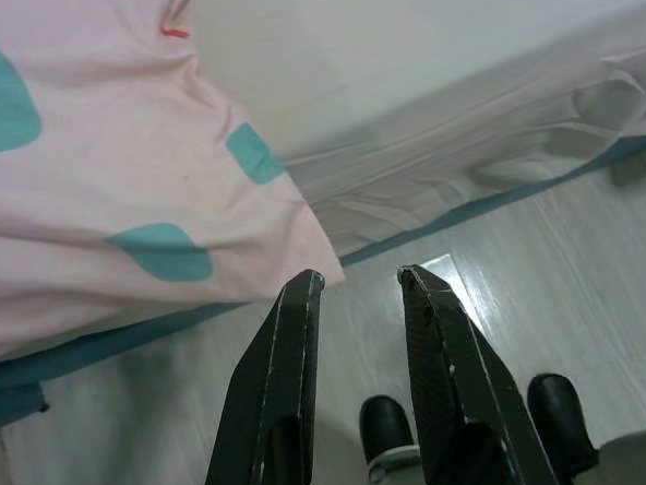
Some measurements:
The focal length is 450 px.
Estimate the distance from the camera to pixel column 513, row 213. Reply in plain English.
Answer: The camera's distance to pixel column 513, row 213 comes out to 69 cm.
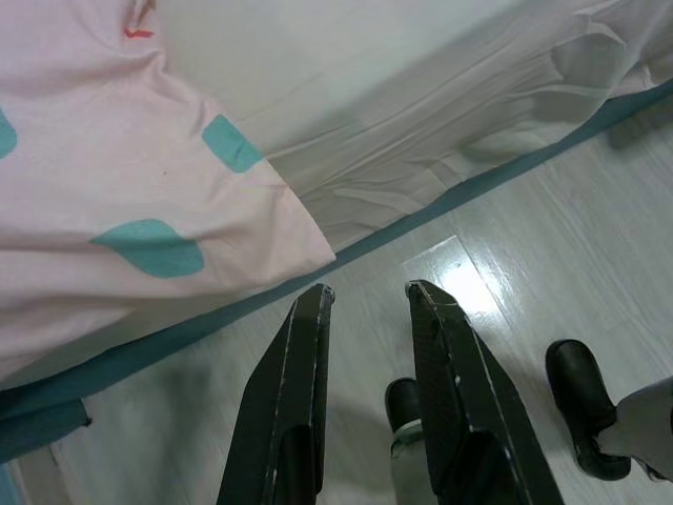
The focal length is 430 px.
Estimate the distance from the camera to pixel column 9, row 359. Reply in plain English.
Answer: The camera's distance to pixel column 9, row 359 comes out to 22 cm.
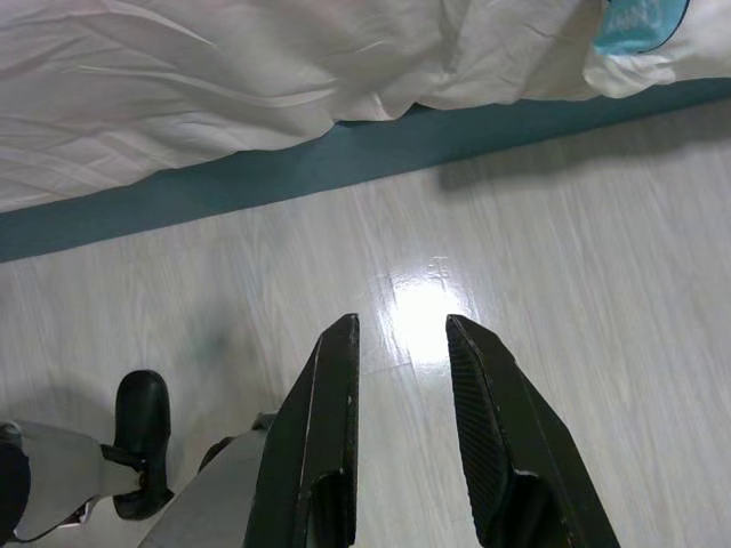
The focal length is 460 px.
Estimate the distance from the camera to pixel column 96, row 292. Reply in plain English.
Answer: The camera's distance to pixel column 96, row 292 comes out to 65 cm.
